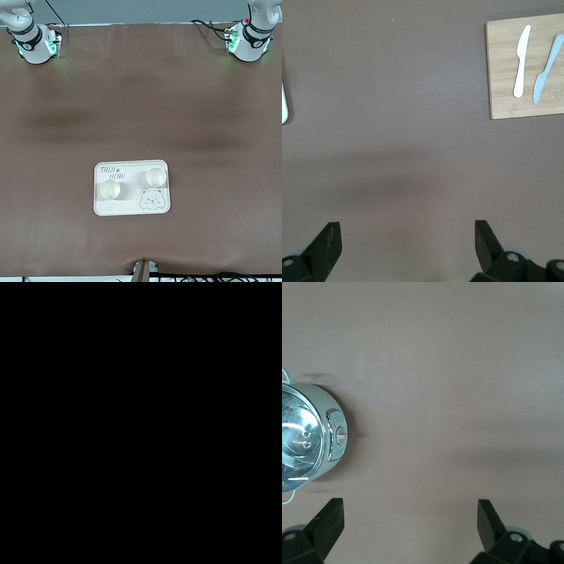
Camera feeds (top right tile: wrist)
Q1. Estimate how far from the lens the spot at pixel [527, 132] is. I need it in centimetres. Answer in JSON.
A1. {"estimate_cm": 59.3}

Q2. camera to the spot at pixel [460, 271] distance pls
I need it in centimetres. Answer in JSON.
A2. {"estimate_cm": 64.6}

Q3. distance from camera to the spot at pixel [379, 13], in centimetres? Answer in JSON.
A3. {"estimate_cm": 56.7}

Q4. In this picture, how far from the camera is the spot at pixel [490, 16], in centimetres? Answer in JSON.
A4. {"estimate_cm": 56.2}

